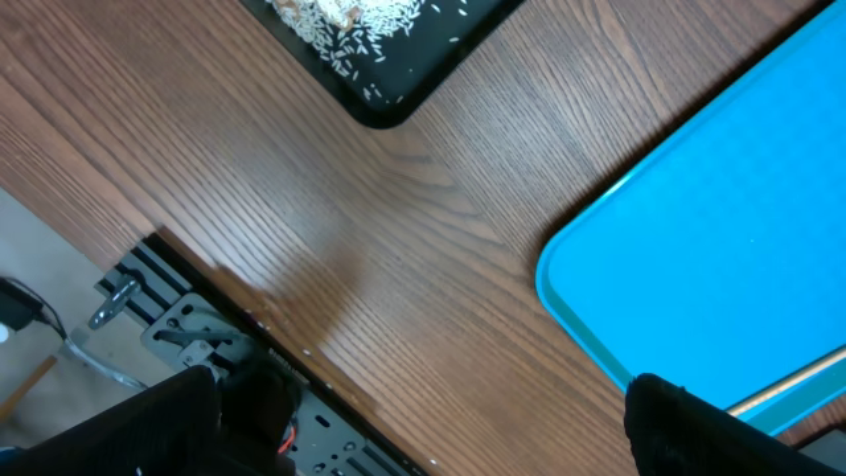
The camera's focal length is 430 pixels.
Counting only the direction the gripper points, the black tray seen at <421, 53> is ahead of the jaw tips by 25.7cm.
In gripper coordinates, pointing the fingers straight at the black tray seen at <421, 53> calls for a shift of 0.3cm to the left and 5.7cm up.
